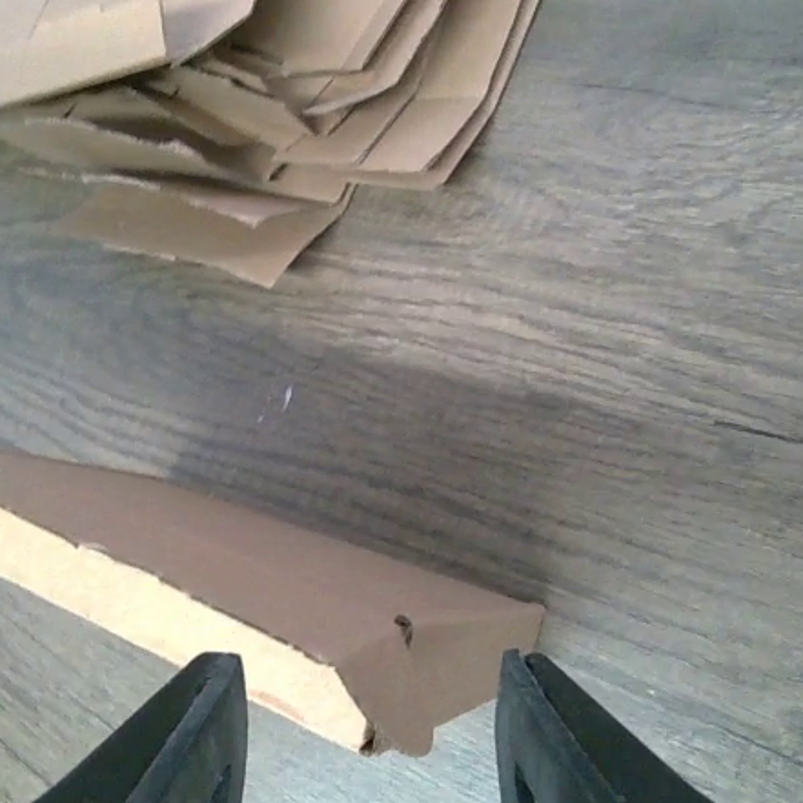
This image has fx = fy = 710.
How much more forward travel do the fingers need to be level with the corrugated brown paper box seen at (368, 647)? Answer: 4.5 cm.
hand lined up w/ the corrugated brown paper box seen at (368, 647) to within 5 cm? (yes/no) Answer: Yes.
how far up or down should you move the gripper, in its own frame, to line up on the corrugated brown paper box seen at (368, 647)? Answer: Down 3.2 cm.
